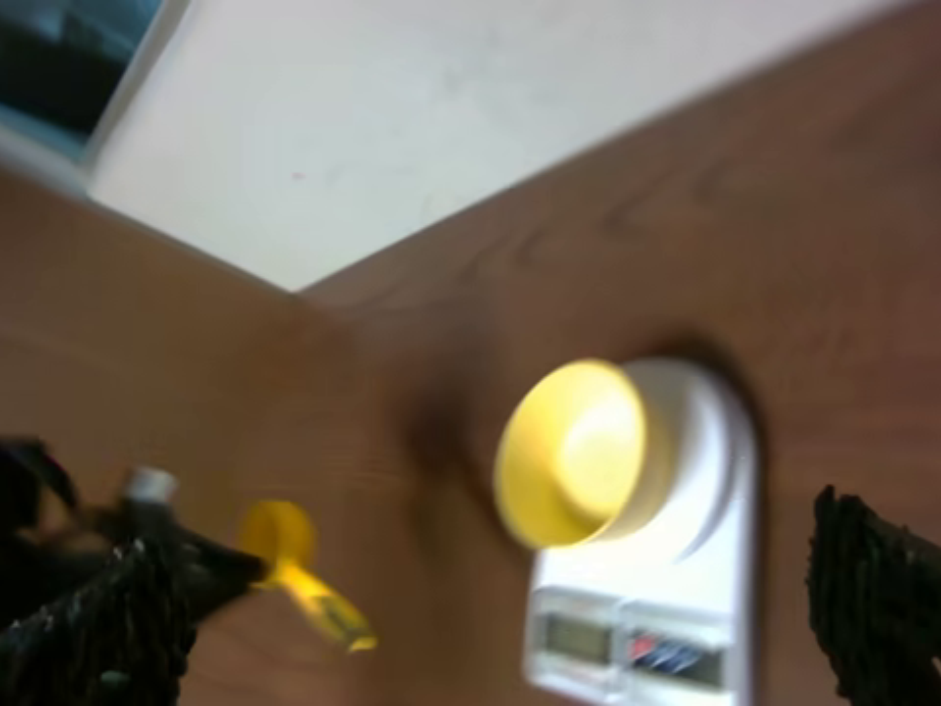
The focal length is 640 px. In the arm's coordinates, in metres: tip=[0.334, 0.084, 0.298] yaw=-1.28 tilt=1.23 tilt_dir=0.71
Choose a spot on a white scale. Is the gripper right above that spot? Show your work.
White scale: at (642, 597)
Going straight down, the gripper lands: right of the picture
Gap right in the picture ≈ -0.164 m
Gap up in the picture ≈ 0.074 m
Picture right, in the arm's axes = (cos(yaw), sin(yaw)) = (cos(-1.28), sin(-1.28)) = (0.287, -0.958)
Picture up, in the arm's axes = (-sin(yaw), cos(yaw)) = (0.958, 0.287)
Move = gap right · picture right + gap up · picture up = -0.164 · (0.287, -0.958) + 0.074 · (0.958, 0.287) = (0.024, 0.178) m
Target = tip + move = (0.334, 0.084) + (0.024, 0.178) = (0.358, 0.262) m
Distance to move = √(0.024² + 0.178²) = 0.180 m
Lined up (within 0.02 m)? 0.180 ≥ 0.02, so no
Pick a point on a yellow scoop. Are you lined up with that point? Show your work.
Yellow scoop: at (275, 522)
Going straight down, the gripper lands: right of the picture
Gap right in the picture ≈ -0.392 m
Gap up in the picture ≈ 0.147 m
Picture right, in the arm's axes = (cos(yaw), sin(yaw)) = (cos(-1.28), sin(-1.28)) = (0.287, -0.958)
Picture up, in the arm's axes = (-sin(yaw), cos(yaw)) = (0.958, 0.287)
Move = gap right · picture right + gap up · picture up = -0.392 · (0.287, -0.958) + 0.147 · (0.958, 0.287) = (0.028, 0.418) m
Target = tip + move = (0.334, 0.084) + (0.028, 0.418) = (0.362, 0.502) m
Distance to move = √(0.028² + 0.418²) = 0.419 m
Lined up (within 0.02 m)? 0.419 ≥ 0.02, so no
